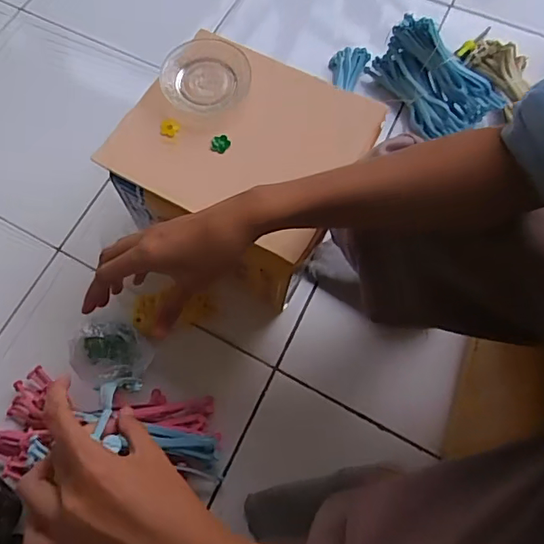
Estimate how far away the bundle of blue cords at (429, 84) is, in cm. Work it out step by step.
Opposite edges: (394, 26), (484, 122)
Real size ≈ 22.6 cm
Apparent size = sqrt((484 - 394)^2 + (122 - 26)^2) = 132 px
Focal length ≈ 490 px
Depth = focal length * real size / apparent size = 490 * 22.6 / 132 = 83.9 cm
